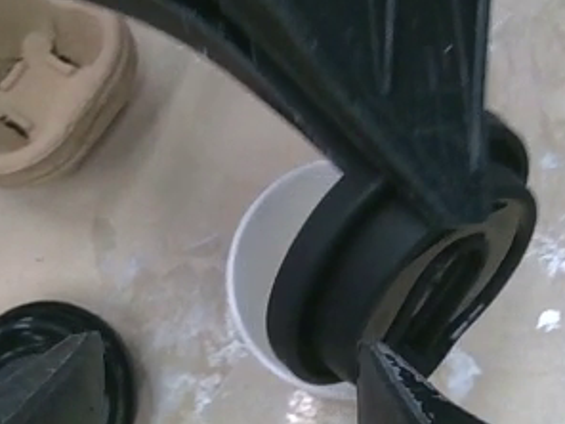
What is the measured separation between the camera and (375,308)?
176 mm

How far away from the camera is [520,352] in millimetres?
337

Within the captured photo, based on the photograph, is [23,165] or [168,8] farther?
[23,165]

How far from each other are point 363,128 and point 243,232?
0.119 metres

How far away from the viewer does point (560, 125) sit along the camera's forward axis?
0.368 metres

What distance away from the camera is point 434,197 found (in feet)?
0.546

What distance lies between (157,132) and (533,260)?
0.664ft

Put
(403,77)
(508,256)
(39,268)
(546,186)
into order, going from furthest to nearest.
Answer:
(39,268), (546,186), (508,256), (403,77)

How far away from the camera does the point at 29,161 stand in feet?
1.095

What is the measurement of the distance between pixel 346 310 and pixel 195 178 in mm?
222

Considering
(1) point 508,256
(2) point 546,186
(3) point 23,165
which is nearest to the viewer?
(1) point 508,256

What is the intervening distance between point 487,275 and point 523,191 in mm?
31

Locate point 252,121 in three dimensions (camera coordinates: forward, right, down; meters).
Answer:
(0.394, -0.016, -0.048)

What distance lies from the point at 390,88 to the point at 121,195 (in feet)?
0.822

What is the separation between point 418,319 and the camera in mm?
206

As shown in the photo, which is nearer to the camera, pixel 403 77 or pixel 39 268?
pixel 403 77

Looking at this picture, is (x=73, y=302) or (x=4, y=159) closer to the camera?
(x=4, y=159)

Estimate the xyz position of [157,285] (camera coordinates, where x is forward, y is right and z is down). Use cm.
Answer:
(37.3, -6.3, 3.7)

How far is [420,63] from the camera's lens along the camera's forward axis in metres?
0.171

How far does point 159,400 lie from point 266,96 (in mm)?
214

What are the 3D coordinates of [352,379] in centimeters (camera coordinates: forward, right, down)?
(19.0, 1.8, 4.3)

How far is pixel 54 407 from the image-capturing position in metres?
0.111

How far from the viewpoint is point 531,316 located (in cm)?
34.1
